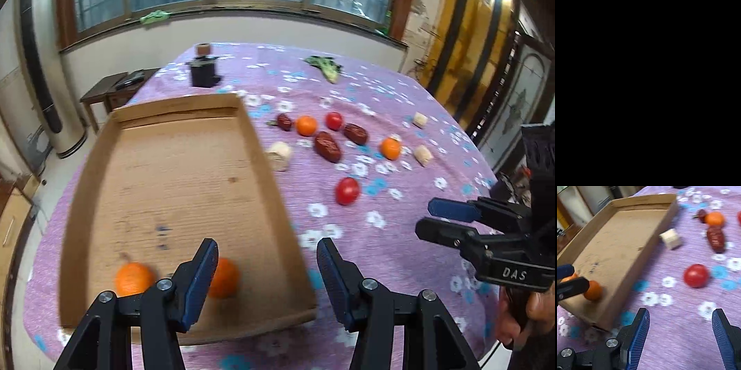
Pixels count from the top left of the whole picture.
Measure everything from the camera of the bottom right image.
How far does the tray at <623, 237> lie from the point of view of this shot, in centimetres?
Approximately 33.8 cm.
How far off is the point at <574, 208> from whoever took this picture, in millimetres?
1861 mm or so.
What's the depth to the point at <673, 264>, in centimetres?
I'd estimate 24.5 cm.
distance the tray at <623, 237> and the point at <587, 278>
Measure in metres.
About 0.116 m, straight-line.
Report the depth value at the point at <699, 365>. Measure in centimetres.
Roughly 14.7 cm from the viewpoint.
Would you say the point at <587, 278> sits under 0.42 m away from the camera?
Yes
